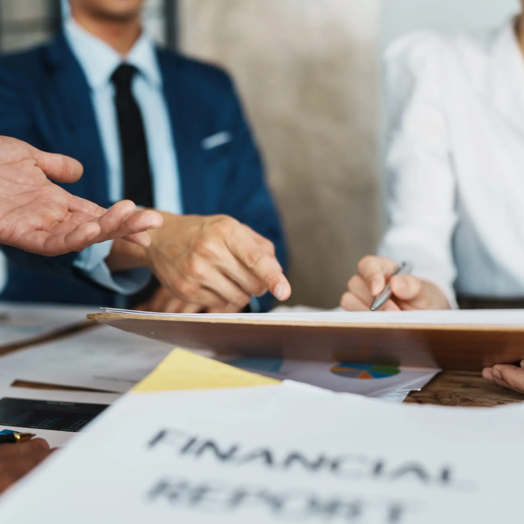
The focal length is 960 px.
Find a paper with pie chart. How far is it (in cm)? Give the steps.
Pixel: (342, 375)
Edge pixels: (221, 360), (426, 383)
Size in pixels = sqrt((426 - 221)**2 + (383 - 360)**2) = 206 px
Actual size ~ 15.8 cm
Depth = focal length * actual size / size in pixels = 960 * 15.8 / 206 = 73.6 cm
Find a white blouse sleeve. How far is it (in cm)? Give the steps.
Pixel: (419, 162)
Edge pixels: (411, 34), (452, 305)
Size in pixels = sqrt((452 - 411)**2 + (305 - 34)**2) = 274 px
Actual size ~ 33.2 cm
Depth = focal length * actual size / size in pixels = 960 * 33.2 / 274 = 116.3 cm
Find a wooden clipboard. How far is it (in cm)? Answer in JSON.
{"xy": [350, 340], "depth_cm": 65.6}
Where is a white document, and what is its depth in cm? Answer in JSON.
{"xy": [383, 317], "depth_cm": 63.2}
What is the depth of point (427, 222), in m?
1.124
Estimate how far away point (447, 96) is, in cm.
117.4
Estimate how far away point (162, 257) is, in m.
0.898
